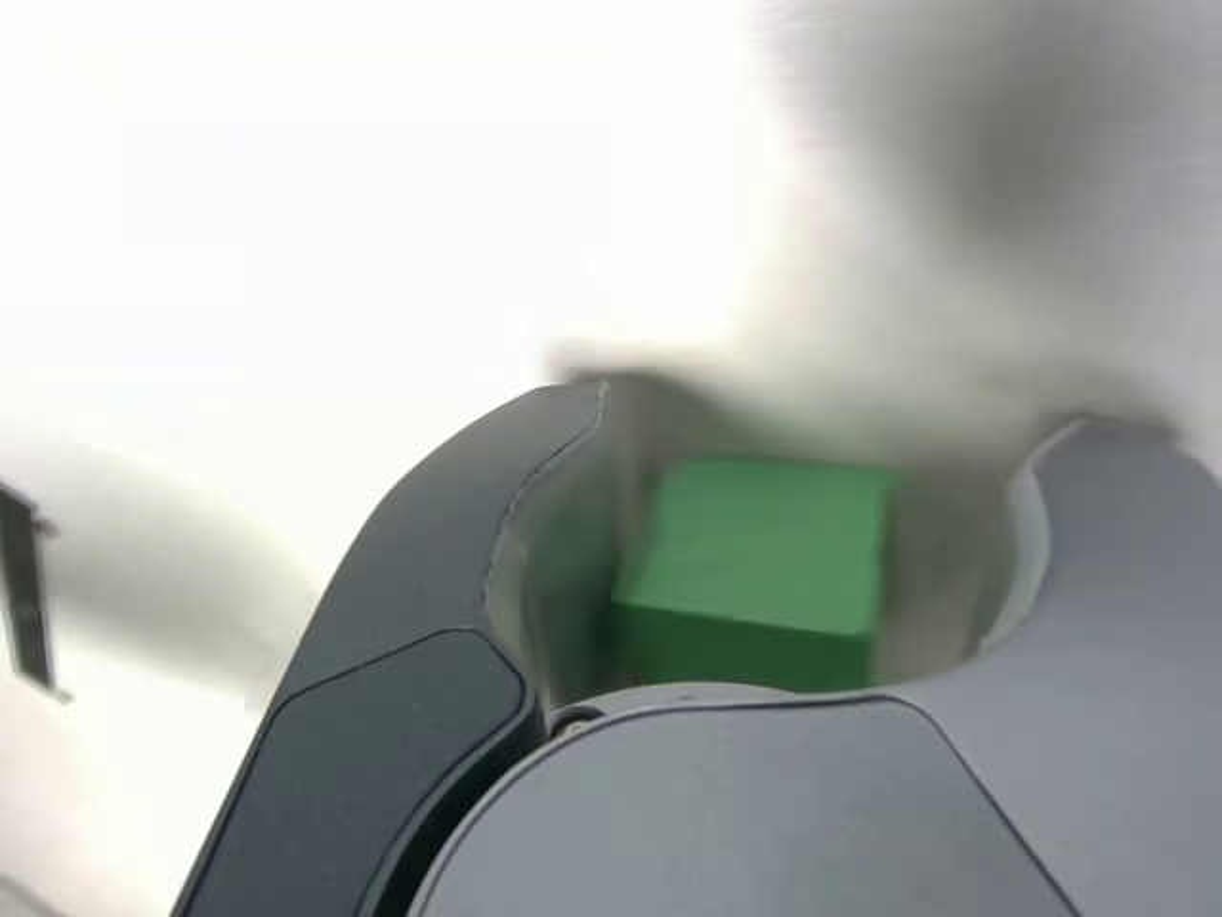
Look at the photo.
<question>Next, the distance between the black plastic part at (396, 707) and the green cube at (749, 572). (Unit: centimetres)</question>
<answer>Approx. 6 cm</answer>
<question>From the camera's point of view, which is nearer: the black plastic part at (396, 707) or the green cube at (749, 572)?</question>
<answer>The black plastic part</answer>
